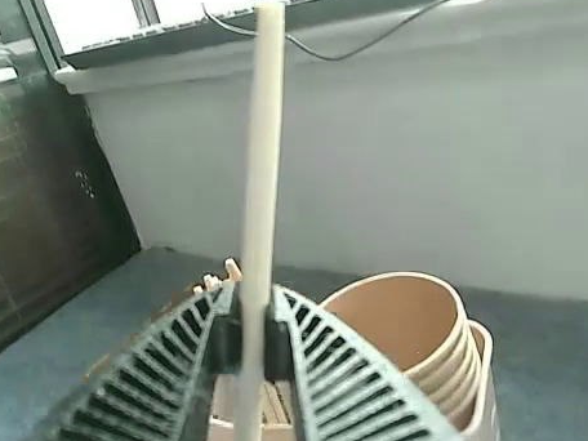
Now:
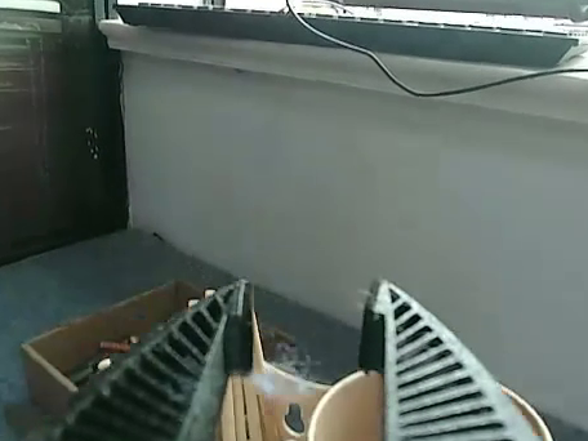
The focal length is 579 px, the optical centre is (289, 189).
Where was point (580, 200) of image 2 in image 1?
[497, 100]
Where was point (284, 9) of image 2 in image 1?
[205, 17]
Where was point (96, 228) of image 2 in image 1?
[115, 255]
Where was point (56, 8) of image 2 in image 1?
[12, 74]
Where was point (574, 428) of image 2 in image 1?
[557, 287]
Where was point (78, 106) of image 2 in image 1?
[61, 154]
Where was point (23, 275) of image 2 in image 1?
[67, 314]
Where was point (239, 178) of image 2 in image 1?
[220, 171]
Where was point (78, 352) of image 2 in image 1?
hidden
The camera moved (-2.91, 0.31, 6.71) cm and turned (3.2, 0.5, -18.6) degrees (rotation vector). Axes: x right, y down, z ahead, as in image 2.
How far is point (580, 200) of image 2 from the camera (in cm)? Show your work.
Match in image 1: (497, 100)
Lens distortion: small
With the camera's turn undone = (497, 100) rotated by (-3.2, -0.5, 18.6) degrees = (503, 202)
Shift in x = 503 − 580 = -77 px
Pixels from centre = 503 − 289 = 214 px
Depth = (focal length × move right − pixels from centre × move ahead) / shift = (579 × (-2.91) − 214 × 6.71) / (-77) = (-1684.89 − 1435.94) / (-77) = -3120.83 / (-77) = 40.5 cm
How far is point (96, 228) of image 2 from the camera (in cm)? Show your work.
Match in image 1: (115, 255)
Lens distortion: small
With the camera's turn undone = (115, 255) rotated by (-3.2, -0.5, 18.6) degrees = (91, 227)
Shift in x = 91 − 96 = -5 px, too small to triangulate
Estimated depth ≈ 76.5 cm
